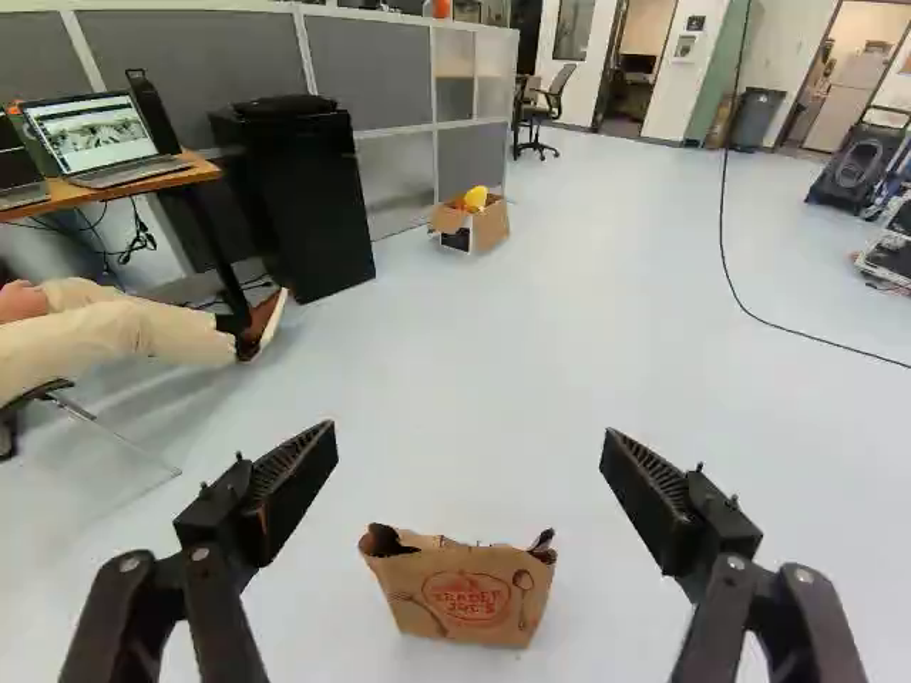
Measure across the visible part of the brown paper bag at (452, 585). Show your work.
Actual size ≈ 31.7 cm
Opposite edges: (379, 583), (548, 588)
Size in pixels = √((548 − 379)² + (588 − 583)²) = 169 px
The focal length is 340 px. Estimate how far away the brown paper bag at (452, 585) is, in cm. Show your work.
Distance = focal length × actual size / size in pixels = 340 × 31.7 / 169 = 63.8 cm
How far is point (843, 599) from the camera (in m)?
0.830
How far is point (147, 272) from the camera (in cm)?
149.1
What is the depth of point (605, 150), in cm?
529.3
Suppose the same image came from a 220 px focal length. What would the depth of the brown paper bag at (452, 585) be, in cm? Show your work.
Distance = focal length × actual size / size in pixels = 220 × 31.7 / 169 = 41.3 cm
